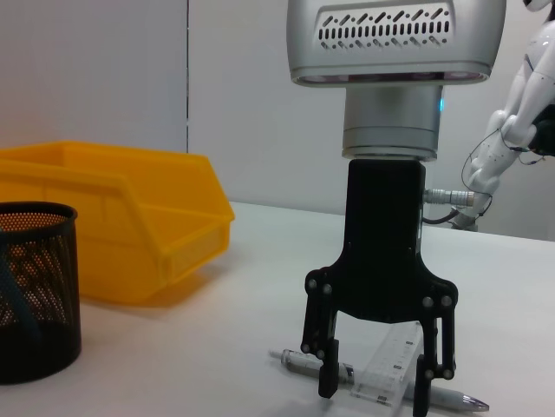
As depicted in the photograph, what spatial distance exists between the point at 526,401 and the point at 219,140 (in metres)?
0.627

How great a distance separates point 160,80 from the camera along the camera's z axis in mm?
792

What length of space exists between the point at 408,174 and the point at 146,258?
24.8cm

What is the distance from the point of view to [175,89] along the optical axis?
0.837 m

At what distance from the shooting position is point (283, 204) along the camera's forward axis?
866mm

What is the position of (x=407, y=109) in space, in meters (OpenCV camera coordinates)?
(0.069, -0.052, 0.271)

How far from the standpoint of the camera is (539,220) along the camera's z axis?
7.933 feet

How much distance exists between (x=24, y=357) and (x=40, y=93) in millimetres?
327

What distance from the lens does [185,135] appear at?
2.907 ft

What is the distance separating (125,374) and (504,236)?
22.39 inches

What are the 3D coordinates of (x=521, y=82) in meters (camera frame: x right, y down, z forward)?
(0.910, -0.467, 1.943)

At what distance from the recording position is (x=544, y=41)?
5.753ft

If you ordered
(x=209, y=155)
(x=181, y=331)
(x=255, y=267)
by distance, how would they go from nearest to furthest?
(x=181, y=331), (x=255, y=267), (x=209, y=155)

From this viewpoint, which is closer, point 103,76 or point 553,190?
point 103,76

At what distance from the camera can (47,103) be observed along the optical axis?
58.3 cm

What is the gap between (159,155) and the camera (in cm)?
56.8

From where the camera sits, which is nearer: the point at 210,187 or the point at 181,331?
the point at 181,331
